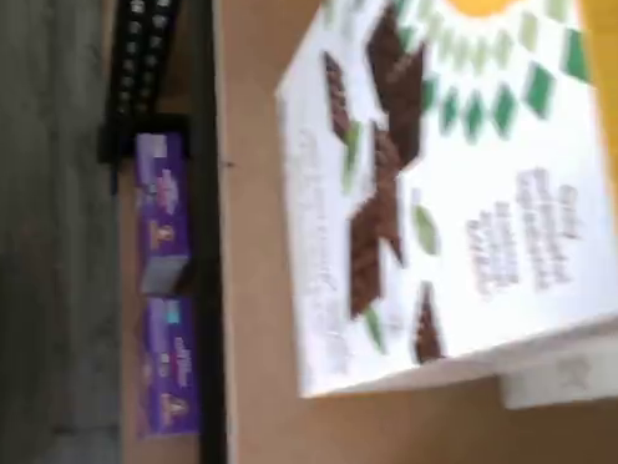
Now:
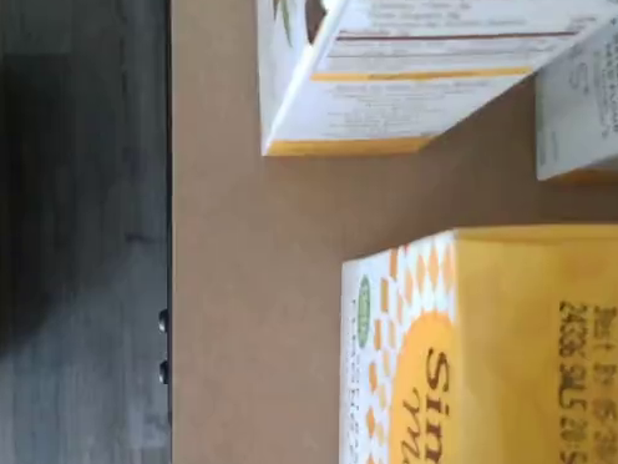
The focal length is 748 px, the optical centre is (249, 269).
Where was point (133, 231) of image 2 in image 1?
[61, 425]
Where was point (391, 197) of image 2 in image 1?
[401, 430]
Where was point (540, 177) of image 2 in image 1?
[507, 411]
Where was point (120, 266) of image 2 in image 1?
[47, 461]
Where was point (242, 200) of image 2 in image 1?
[289, 436]
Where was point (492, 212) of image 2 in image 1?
[476, 439]
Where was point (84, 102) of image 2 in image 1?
[15, 301]
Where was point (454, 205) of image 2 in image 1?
[448, 434]
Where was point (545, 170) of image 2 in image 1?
[511, 406]
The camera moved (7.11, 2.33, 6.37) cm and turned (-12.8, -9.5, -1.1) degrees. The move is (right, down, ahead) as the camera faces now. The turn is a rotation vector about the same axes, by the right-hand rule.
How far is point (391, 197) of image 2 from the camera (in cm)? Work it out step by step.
Match in image 1: (401, 430)
Lens distortion: small
With the camera's turn undone = (401, 430) rotated by (12.8, 9.5, 1.1) degrees = (529, 268)
Disparity in x = 529 − 391 = 138 px
Pixels from centre = 529 − 249 = 280 px
Depth = (focal length × move right − pixels from centre × move ahead) / disparity = (748 × 7.11 − 280 × 6.37) / 138 = (5318.28 − 1783.6) / 138 = 3534.68 / 138 = 25.6 cm
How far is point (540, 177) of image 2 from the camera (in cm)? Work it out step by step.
Match in image 1: (507, 411)
Lens distortion: small
With the camera's turn undone = (507, 411) rotated by (12.8, 9.5, 1.1) degrees = (648, 252)
Disparity in x = 648 − 540 = 108 px
Pixels from centre = 648 − 249 = 399 px
Depth = (focal length × move right − pixels from centre × move ahead) / disparity = (748 × 7.11 − 399 × 6.37) / 108 = (5318.28 − 2541.63) / 108 = 2776.65 / 108 = 25.7 cm
